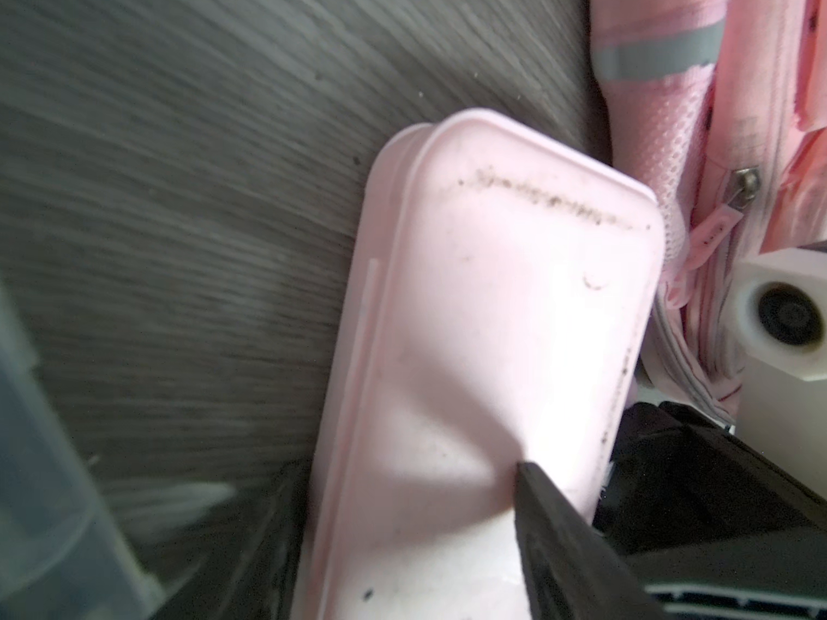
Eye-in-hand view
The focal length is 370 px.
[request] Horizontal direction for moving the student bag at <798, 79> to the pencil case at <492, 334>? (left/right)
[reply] left
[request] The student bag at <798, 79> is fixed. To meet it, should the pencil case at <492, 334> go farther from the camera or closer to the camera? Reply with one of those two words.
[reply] farther
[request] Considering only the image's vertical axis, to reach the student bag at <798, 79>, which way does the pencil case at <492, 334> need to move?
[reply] up
